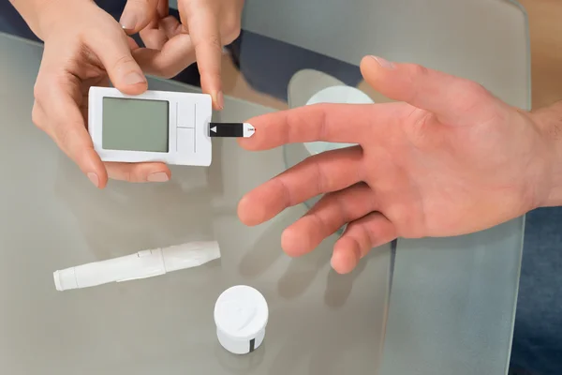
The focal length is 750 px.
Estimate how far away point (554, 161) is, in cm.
48.7
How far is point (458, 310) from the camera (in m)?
0.497
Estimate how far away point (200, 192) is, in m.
0.534
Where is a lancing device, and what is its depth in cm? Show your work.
Location: (137, 265)
Endpoints: (54, 282), (219, 250)
Size in pixels = sqrt((219 - 54)**2 + (282 - 250)**2) = 168 px
Actual size ~ 11.1 cm
Distance from the camera = focal length * actual size / size in pixels = 750 * 11.1 / 168 = 49.6 cm
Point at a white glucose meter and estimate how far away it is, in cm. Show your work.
Location: (151, 127)
Endpoints: (88, 119), (209, 132)
Size in pixels = sqrt((209 - 88)**2 + (132 - 119)**2) = 122 px
Actual size ~ 7.2 cm
Distance from the camera = focal length * actual size / size in pixels = 750 * 7.2 / 122 = 44.3 cm
